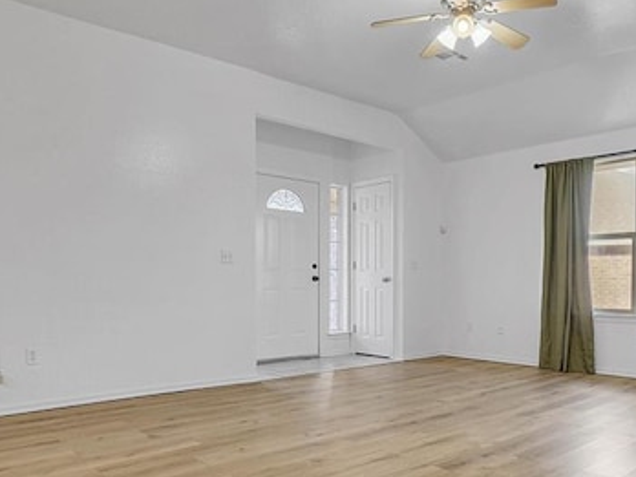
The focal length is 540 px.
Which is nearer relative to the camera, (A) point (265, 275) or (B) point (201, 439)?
(B) point (201, 439)

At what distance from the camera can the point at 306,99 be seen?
18.6ft

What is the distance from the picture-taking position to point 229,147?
5130mm

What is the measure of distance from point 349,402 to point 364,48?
114 inches

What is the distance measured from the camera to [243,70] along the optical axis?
5.25 meters

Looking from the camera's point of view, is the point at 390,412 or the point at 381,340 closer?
the point at 390,412

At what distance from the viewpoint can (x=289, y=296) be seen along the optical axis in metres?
6.60

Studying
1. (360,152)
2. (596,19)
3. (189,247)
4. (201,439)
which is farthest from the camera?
(360,152)

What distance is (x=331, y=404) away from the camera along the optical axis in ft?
13.3

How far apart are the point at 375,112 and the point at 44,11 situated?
3290mm

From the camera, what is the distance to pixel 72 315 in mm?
4255

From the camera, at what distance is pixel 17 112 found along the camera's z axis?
4.17 meters

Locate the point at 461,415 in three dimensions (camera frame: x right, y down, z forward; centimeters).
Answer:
(101, 125, 361)

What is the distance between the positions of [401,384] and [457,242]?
8.78 feet

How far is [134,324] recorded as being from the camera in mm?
4519

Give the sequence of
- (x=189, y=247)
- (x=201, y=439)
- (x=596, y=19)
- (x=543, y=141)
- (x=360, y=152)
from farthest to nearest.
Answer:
1. (x=360, y=152)
2. (x=543, y=141)
3. (x=189, y=247)
4. (x=596, y=19)
5. (x=201, y=439)

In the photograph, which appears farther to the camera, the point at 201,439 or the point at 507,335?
the point at 507,335

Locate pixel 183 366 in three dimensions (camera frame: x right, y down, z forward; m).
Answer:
(-1.13, 1.11, 4.72)

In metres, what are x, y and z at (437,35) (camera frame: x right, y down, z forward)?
(0.89, -1.47, 4.02)

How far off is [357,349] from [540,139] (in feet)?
11.2

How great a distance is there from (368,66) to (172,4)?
5.72 ft

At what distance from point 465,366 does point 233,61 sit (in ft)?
12.9

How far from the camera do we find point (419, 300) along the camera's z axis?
21.8 feet
